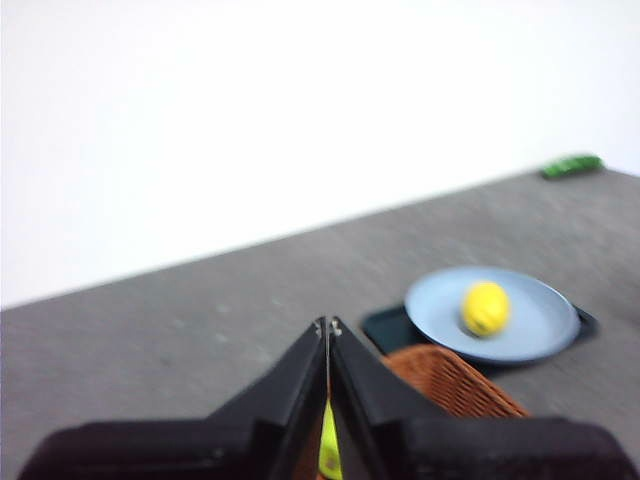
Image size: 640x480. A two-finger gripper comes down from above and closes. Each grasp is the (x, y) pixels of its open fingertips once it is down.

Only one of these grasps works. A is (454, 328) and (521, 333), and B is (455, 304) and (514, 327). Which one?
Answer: B

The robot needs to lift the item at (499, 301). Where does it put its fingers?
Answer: [[453, 310], [517, 319]]

